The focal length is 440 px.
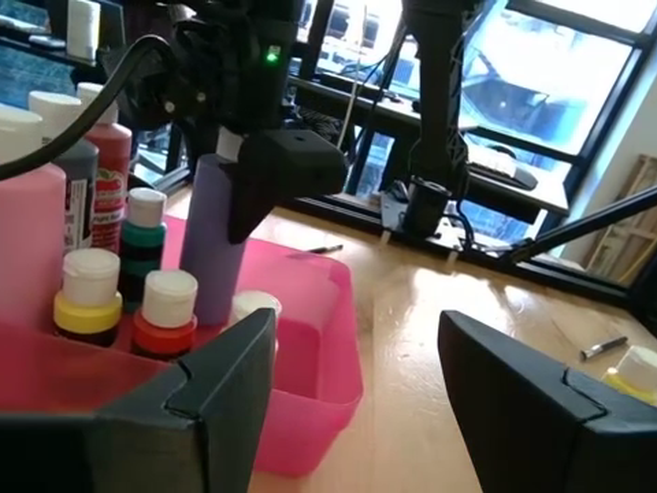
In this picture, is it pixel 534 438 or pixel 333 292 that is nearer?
pixel 534 438

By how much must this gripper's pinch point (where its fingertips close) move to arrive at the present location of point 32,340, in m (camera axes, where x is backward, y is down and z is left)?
(-0.109, 0.028, 0.158)

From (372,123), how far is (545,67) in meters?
2.81

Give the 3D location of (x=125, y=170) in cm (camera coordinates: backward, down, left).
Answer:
(-33.4, -5.8, 15.6)

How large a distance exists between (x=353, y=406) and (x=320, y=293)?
174 mm

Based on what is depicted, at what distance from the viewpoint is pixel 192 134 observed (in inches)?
12.90

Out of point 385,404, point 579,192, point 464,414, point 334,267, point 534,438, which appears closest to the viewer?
point 534,438

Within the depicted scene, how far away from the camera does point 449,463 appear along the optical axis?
1.017ft

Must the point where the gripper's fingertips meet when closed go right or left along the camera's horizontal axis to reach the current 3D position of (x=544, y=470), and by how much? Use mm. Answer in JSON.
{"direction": "right", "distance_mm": 25}

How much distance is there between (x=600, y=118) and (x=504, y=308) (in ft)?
11.11

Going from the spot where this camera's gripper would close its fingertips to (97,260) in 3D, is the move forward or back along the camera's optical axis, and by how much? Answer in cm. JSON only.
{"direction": "forward", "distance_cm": 12.0}

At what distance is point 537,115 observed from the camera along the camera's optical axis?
3379mm

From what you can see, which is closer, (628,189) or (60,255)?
(60,255)

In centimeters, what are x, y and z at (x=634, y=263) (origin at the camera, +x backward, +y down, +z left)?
(-325.9, 12.5, -222.1)

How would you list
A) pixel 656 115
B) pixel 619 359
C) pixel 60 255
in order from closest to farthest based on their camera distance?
pixel 60 255, pixel 619 359, pixel 656 115

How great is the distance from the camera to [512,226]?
3.518 feet

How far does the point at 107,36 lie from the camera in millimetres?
1872

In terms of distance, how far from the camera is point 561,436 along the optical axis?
0.06 m

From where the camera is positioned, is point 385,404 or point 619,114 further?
point 619,114

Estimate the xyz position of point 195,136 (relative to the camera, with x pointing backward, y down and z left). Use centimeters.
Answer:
(-32.9, -8.2, 10.0)

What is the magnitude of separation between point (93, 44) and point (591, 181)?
326.7 centimetres

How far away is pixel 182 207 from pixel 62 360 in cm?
37.4

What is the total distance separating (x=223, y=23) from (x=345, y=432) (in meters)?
0.28

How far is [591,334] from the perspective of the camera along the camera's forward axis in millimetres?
580

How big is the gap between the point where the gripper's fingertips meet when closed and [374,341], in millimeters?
324

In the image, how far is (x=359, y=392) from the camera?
9.61 inches

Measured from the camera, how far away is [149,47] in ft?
0.77
